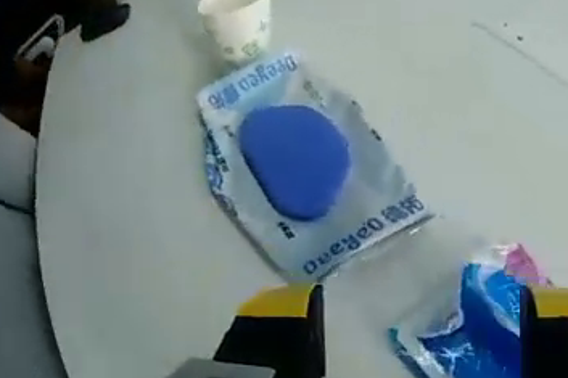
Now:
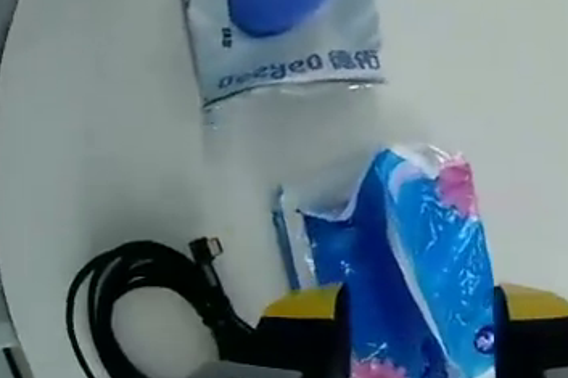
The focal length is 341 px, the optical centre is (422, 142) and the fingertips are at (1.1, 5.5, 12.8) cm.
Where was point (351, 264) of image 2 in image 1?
[479, 355]
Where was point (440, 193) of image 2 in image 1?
[511, 276]
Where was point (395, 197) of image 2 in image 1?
[486, 294]
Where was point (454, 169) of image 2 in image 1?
[513, 254]
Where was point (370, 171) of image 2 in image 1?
[463, 284]
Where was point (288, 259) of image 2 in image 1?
[425, 377]
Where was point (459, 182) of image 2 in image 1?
[520, 261]
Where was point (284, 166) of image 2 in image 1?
[388, 311]
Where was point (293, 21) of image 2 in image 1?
[334, 196]
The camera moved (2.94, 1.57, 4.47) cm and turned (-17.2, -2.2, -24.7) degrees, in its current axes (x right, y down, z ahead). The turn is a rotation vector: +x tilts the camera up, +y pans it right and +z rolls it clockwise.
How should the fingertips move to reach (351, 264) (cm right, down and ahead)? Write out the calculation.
Match in image 1: (479, 355)
Lens distortion: large, but it mostly cancels out here
Without the rotation = (479, 355) rotated by (17.2, 2.2, 24.7) degrees = (421, 241)
Disparity in x = 421 - 351 = 70 px
Pixels from centre = 421 - 422 = -1 px
Depth = (focal length * move right - pixels from centre * move ahead) / disparity = (341 * 2.94 - (-1) * 4.47) / 70 = (1002.54 - (-4.47)) / 70 = 1007.01 / 70 = 14.4 cm
Right of the camera ~ -3.2 cm
Down from the camera ~ 5.5 cm
Offset = (right, down, depth) - fingertips = (-3.2, 5.5, 14.4) - (1.1, 5.5, 12.8) = (-4.3, 0.0, 1.6) cm
Is that point where the fingertips would close? no
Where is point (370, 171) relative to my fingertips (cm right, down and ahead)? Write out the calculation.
Match in image 1: (463, 284)
Lens distortion: small
Without the rotation = (463, 284) rotated by (17.2, 2.2, 24.7) degrees = (435, 184)
Disparity in x = 435 - 370 = 65 px
Pixels from centre = 435 - 422 = 13 px
Depth = (focal length * move right - pixels from centre * move ahead) / disparity = (341 * 2.94 - 13 * 4.47) / 65 = (1002.54 - 58.11) / 65 = 944.43 / 65 = 14.5 cm
Right of the camera = (x - centre x) * depth / focal length = (370 - 422) * 14.5 / 341 = -2.2 cm
Down from the camera = (y - centre y) * depth / focal length = (171 - 142) * 14.5 / 341 = 1.2 cm
Offset = (right, down, depth) - fingertips = (-2.2, 1.2, 14.5) - (1.1, 5.5, 12.8) = (-3.3, -4.3, 1.7) cm
Is that point where the fingertips would close? no
